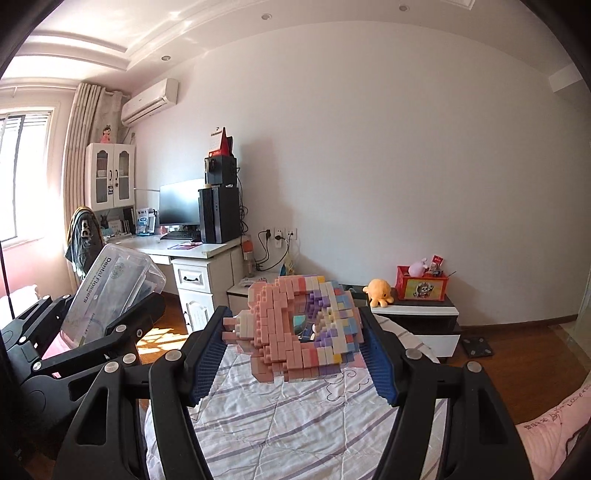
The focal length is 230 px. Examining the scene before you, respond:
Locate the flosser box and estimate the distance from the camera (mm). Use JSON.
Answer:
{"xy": [110, 292], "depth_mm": 112}

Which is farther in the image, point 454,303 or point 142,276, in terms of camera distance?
point 454,303

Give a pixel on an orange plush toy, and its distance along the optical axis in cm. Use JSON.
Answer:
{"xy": [379, 292], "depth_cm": 125.4}

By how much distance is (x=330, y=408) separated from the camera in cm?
29.9

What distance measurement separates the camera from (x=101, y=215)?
1747mm

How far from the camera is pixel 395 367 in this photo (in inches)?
2.57

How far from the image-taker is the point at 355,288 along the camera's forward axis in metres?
1.471

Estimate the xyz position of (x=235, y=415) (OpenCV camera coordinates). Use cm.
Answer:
(-8.7, 25.3, 28.2)

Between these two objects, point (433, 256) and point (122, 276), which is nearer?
point (122, 276)

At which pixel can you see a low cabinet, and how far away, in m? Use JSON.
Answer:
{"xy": [416, 317], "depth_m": 1.142}

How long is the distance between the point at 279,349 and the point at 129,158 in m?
2.770

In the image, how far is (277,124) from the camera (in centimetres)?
148.8

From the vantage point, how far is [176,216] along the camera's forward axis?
170.8 cm

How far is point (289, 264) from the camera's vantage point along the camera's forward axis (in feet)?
5.074

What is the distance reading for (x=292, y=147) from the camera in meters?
1.499

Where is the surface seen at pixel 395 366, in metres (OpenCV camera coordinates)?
(0.036, 0.039, 0.066)

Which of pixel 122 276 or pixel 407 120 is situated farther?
pixel 407 120

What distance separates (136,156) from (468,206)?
318.0cm

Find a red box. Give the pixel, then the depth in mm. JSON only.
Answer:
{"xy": [421, 285], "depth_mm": 1250}

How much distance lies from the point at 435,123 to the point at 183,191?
1986mm

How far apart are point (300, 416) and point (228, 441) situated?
4.58 inches

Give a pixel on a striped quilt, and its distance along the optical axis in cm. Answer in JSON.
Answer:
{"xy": [295, 414], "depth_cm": 29.0}
